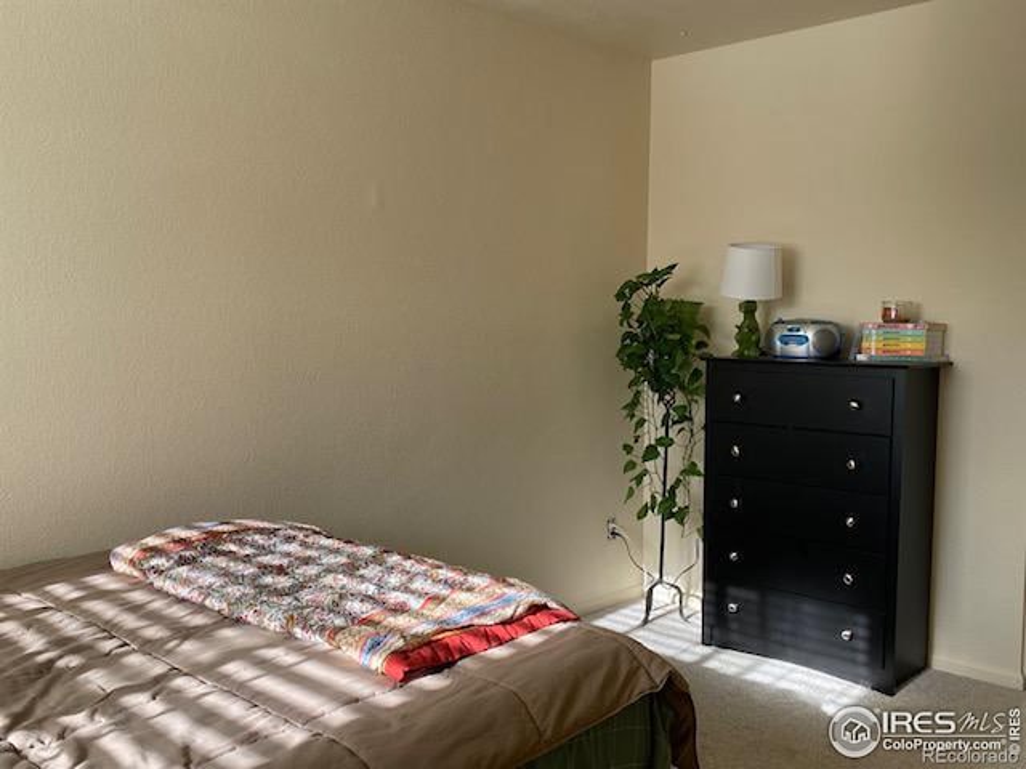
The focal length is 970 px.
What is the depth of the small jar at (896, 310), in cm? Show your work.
Opposite edges: (880, 311), (911, 311)
Physical size ≈ 11.1 cm
Size in the image = 911 - 880 = 31 px
Distance = focal length × physical size / size in the image = 970 × 11.1 / 31 = 347.3 cm
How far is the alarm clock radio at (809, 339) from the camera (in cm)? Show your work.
Opposite edges: (766, 337), (842, 340)
Physical size ≈ 27.5 cm
Size in the image = √((842 - 766)² + (340 - 337)²) = 76 px
Distance = focal length × physical size / size in the image = 970 × 27.5 / 76 = 351.0 cm
